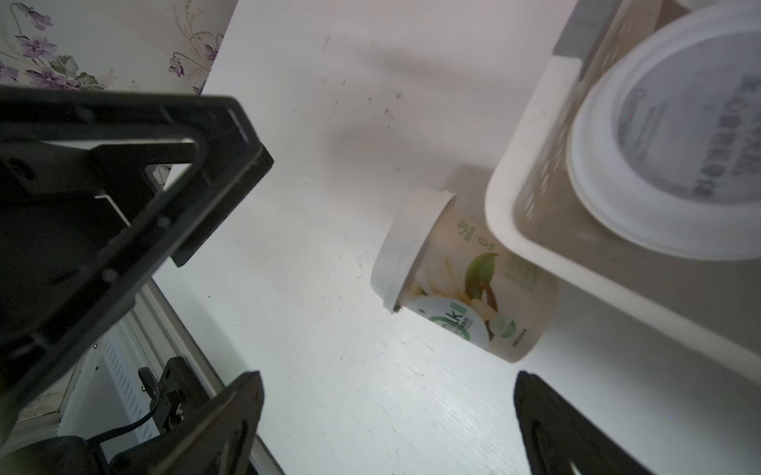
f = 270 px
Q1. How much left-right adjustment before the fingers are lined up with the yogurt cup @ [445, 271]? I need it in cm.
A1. Right: 3 centimetres.

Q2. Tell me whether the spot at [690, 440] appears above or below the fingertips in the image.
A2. Below.

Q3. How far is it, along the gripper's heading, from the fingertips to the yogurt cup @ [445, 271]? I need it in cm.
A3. 4 centimetres.

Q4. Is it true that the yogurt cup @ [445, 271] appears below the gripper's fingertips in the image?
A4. No.

